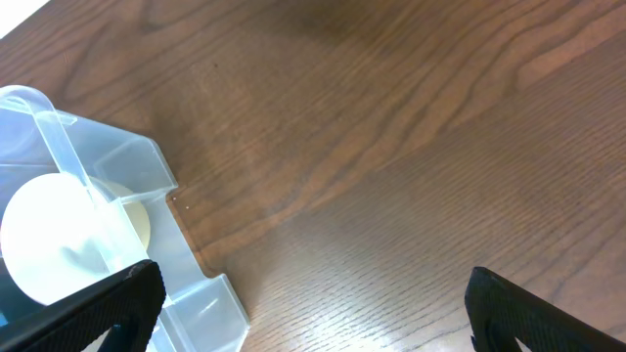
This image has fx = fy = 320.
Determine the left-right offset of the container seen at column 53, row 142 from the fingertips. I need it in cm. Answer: For the container seen at column 53, row 142: 17.1 cm to the left.
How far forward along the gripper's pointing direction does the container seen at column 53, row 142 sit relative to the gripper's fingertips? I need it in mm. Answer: The container seen at column 53, row 142: 125 mm.
